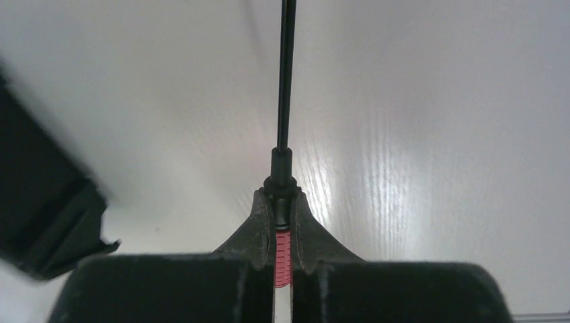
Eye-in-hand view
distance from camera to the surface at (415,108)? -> Roughly 17.2 centimetres
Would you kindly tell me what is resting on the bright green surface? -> The surface is actually pale grey or whitish rather than bright green, and a dark, blurry object appears on its left side.
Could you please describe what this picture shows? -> A black gripper at the bottom edge meets a thin dark rod-like item with a ribbed reddish part, above a pale, shiny surface with a blurry black object at the left.
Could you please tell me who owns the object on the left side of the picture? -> Sorry, the photo can't show that.
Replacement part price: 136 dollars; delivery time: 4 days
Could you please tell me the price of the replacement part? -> The replacement part costs 136 dollars.
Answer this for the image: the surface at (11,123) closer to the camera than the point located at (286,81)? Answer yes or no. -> No
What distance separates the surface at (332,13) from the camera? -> Roughly 13.9 centimetres
